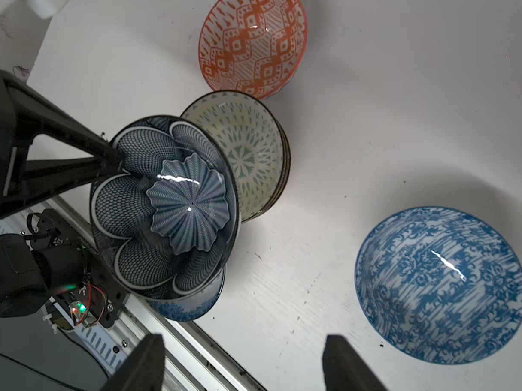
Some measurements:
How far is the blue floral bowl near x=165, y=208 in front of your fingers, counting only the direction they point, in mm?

140

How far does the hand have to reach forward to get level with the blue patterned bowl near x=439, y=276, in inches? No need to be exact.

6

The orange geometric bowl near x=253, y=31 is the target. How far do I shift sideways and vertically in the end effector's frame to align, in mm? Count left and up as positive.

[-17, 88]

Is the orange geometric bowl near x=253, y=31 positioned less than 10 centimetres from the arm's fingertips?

nope

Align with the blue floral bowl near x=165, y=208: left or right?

left

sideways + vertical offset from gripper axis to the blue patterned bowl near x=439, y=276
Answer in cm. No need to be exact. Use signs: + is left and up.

[-19, -10]

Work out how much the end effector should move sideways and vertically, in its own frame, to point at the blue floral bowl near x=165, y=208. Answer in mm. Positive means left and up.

[60, -32]

